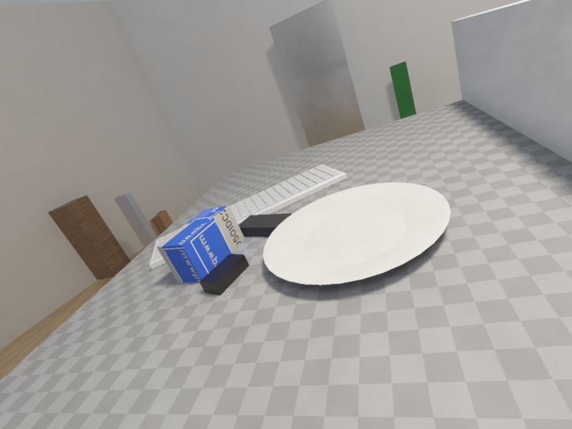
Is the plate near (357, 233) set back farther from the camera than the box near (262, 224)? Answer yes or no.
no

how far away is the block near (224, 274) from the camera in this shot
around 0.445m

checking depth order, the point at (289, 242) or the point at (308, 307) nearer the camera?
the point at (308, 307)

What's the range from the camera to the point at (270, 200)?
around 0.667m

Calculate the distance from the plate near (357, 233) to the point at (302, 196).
around 0.224m

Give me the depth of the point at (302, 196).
around 0.650m

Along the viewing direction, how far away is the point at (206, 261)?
around 0.497m

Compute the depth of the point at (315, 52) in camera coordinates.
around 2.289m

